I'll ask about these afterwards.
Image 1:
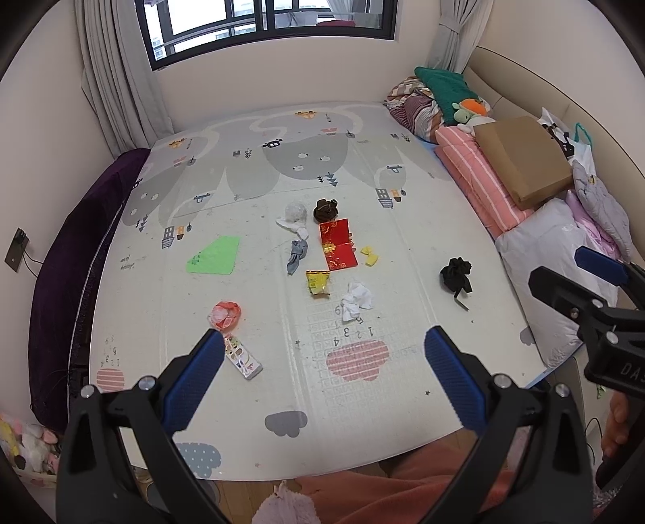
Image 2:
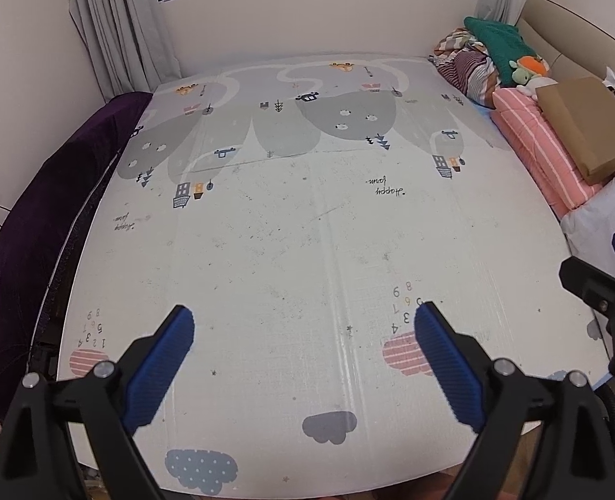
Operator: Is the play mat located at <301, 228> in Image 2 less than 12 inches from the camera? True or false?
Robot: false
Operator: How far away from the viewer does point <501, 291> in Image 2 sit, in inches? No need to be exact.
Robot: 25 inches, roughly.
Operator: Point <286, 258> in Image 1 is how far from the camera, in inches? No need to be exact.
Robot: It's about 29 inches away.
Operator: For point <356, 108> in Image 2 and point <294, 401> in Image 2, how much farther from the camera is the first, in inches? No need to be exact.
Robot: It's 20 inches deeper.
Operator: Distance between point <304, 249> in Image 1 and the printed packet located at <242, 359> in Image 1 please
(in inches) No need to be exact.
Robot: Roughly 14 inches in a straight line.
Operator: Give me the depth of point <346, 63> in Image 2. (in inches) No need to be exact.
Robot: Roughly 51 inches.
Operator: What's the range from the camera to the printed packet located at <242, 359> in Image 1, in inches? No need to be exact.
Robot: About 22 inches from the camera.
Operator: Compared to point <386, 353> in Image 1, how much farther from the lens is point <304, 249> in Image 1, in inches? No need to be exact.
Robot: It's 5 inches farther away.
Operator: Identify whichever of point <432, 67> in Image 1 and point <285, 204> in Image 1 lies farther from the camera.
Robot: The more distant is point <432, 67> in Image 1.
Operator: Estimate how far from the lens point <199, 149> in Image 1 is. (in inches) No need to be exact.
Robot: Depth: 43 inches.
